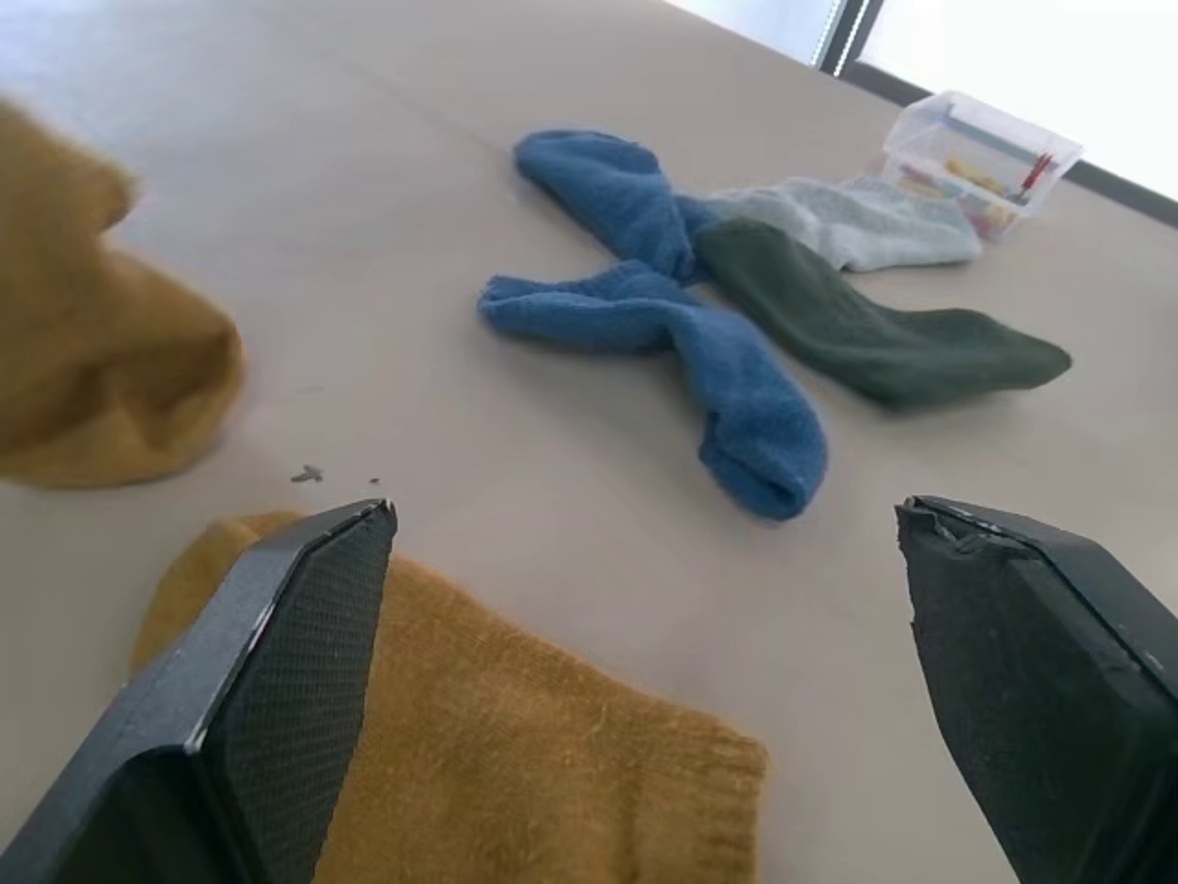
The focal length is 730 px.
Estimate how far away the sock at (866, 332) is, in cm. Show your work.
Actual span: about 13.4 cm
Opposite edges: (708, 267), (1001, 388)
Apparent span = sqrt((1001 - 708)^2 + (388 - 267)^2) = 317 px
Depth = focal length * actual span / apparent span = 730 * 13.4 / 317 = 30.9 cm
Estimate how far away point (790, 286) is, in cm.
32.5
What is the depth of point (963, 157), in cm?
49.0
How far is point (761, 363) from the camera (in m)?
0.255
